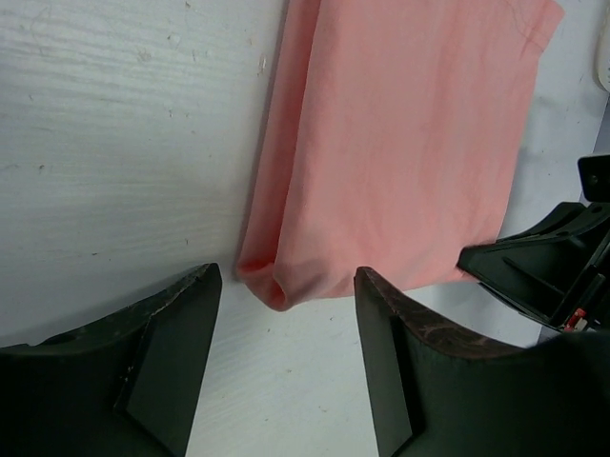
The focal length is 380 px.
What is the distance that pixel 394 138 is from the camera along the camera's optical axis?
181 millimetres

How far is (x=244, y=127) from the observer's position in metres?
0.145

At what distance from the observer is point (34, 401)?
5.3 cm

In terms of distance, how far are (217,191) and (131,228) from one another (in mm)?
35

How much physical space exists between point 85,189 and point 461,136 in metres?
0.206

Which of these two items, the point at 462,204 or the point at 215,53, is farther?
the point at 462,204

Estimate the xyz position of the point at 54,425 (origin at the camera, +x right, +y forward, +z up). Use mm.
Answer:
(-38, 58, -30)

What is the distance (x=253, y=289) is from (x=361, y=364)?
0.436 feet

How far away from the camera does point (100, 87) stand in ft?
0.360

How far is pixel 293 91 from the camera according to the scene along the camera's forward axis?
0.493ft

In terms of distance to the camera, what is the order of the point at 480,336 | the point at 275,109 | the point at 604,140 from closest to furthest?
1. the point at 480,336
2. the point at 275,109
3. the point at 604,140

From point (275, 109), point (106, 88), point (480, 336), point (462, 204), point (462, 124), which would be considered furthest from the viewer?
point (462, 204)

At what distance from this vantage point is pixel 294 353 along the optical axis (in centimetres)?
20.4

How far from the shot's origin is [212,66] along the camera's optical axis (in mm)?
130

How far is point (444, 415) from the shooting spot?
61mm

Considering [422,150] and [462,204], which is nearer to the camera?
[422,150]

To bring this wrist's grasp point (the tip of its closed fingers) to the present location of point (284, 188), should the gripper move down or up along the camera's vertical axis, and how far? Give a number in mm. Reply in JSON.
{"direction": "up", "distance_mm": 35}

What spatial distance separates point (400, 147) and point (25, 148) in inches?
6.04

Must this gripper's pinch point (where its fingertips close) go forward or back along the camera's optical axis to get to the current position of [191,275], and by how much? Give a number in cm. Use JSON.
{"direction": "back", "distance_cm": 2.0}

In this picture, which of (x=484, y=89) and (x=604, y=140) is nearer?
(x=484, y=89)

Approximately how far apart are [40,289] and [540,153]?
44.0cm

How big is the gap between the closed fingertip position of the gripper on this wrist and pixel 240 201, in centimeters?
3.5

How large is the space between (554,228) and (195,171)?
29.3 cm

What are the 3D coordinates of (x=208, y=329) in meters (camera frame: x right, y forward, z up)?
(-0.033, 0.137, -0.036)

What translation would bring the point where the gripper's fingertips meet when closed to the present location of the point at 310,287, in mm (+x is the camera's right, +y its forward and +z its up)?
(11, 9, -6)

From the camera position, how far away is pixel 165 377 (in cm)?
9.5

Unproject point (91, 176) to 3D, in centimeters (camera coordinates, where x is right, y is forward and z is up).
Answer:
(-6.4, 11.4, 1.7)
